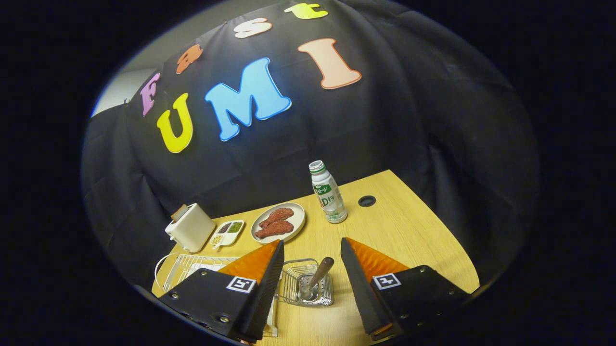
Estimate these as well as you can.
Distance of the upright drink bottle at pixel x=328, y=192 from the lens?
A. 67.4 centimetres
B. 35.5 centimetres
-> B
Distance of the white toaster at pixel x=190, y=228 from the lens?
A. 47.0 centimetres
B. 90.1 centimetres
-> A
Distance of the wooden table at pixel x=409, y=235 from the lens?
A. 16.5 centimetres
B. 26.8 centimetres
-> B
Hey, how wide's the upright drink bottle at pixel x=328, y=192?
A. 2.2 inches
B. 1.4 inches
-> A
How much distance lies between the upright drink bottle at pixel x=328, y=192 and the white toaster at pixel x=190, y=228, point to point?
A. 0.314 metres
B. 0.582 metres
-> B
